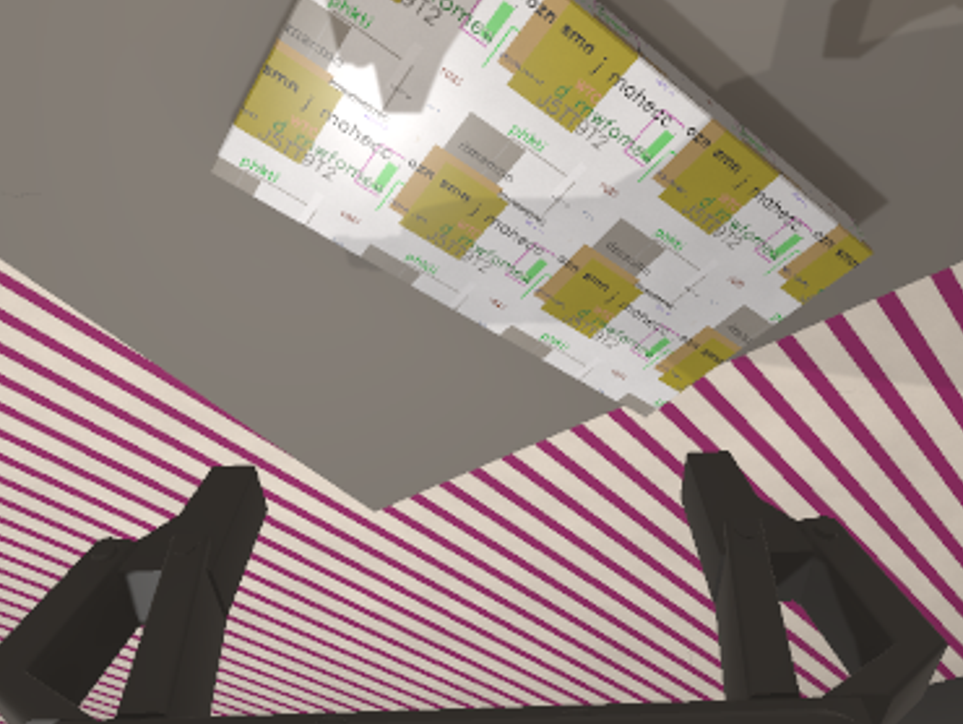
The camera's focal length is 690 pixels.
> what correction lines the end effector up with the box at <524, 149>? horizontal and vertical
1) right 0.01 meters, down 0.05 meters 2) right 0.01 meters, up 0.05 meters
2)
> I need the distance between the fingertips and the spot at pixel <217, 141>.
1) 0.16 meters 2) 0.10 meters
1)
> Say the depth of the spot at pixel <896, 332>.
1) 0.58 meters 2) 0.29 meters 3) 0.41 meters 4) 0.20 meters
2)
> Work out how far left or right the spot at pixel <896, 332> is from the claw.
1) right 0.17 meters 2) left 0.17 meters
1)
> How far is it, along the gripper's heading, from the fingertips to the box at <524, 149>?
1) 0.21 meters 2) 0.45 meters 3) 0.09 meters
3)
